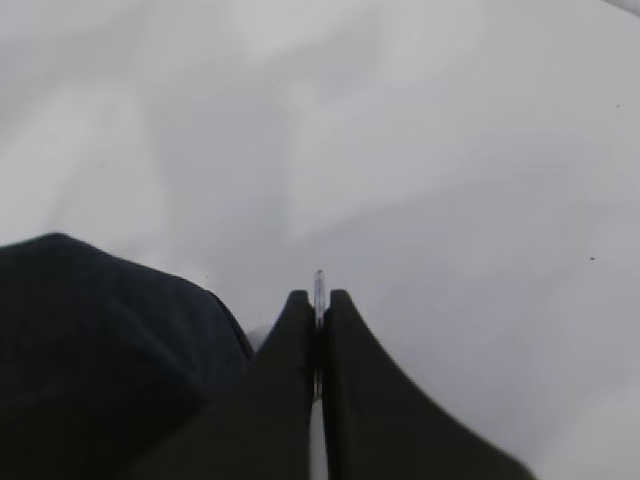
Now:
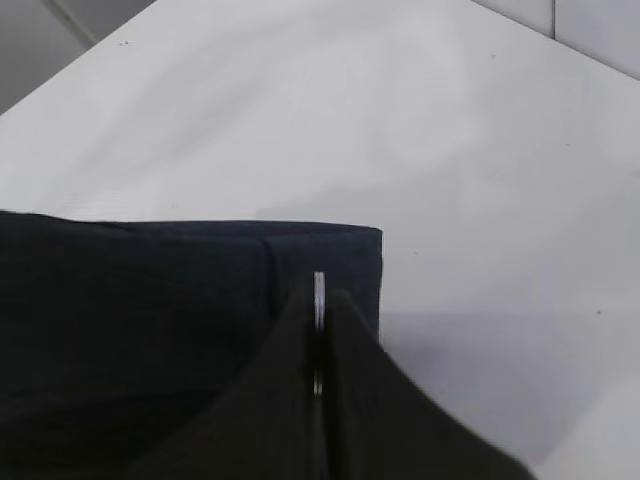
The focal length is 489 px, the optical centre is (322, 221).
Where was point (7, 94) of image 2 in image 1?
out of view
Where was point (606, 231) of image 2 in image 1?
[594, 170]
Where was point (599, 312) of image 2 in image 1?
[591, 259]
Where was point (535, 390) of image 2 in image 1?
[524, 349]
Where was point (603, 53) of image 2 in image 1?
out of view
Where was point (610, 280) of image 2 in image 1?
[601, 224]
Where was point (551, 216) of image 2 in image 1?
[533, 157]
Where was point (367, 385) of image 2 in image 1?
on the gripper
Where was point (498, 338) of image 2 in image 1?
[480, 294]
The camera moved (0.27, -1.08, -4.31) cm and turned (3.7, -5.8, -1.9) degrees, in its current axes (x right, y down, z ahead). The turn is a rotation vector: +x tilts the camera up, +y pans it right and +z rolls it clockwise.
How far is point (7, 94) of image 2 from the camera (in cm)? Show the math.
Match in image 1: out of view, so can't triangulate
Depth by eye ≈ 81.2 cm
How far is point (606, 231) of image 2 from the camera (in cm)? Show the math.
Match in image 1: (594, 170)
Lens distortion: small
Without the rotation = (594, 170) rotated by (-3.7, 5.8, 1.9) degrees = (663, 210)
Shift in x = 663 - 606 = 57 px
Pixels from centre = 663 - 322 = 341 px
Depth = (focal length × move right - pixels from centre × move ahead) / shift = (489 × 0.27 - 341 × (-4.31)) / 57 = (132.03 - (-1469.71)) / 57 = 1601.74 / 57 = 28.1 cm
